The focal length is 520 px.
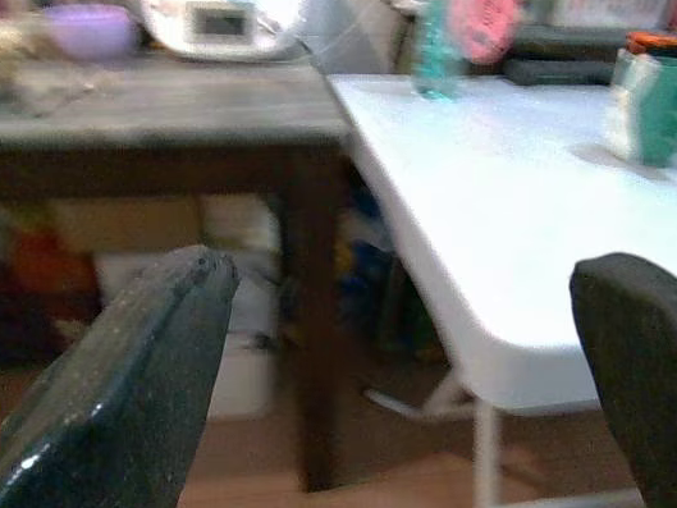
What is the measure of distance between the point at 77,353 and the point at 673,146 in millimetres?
544

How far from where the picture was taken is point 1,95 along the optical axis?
63.6 cm

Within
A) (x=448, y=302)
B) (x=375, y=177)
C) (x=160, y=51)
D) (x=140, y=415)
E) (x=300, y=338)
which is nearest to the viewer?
(x=140, y=415)

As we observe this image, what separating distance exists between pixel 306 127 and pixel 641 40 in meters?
0.629

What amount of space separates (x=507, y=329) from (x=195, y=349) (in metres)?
0.206

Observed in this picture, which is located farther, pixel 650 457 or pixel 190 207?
pixel 190 207

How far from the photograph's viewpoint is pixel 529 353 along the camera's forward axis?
0.829 feet

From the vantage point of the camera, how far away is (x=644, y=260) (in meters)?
0.088

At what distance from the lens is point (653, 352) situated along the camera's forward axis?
74 mm

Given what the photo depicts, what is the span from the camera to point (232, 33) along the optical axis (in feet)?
2.935

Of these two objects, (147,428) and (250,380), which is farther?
(250,380)

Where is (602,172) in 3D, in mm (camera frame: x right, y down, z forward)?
(239, -74, 463)

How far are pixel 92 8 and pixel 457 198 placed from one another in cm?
90.2

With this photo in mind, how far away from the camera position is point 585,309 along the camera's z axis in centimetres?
9.5

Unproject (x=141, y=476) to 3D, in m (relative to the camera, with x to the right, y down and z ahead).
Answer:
(-0.024, 0.028, 0.065)

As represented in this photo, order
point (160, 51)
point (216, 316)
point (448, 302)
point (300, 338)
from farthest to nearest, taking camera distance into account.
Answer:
point (160, 51), point (300, 338), point (448, 302), point (216, 316)

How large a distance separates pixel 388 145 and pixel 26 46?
719 millimetres

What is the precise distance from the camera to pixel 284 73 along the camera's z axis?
834 mm

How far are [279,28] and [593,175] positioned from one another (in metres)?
0.632

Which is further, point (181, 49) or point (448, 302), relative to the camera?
point (181, 49)

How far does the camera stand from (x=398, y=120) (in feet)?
2.021

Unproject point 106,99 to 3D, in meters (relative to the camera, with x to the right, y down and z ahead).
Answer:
(-0.299, -0.200, 0.670)

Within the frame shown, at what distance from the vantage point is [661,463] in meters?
0.074
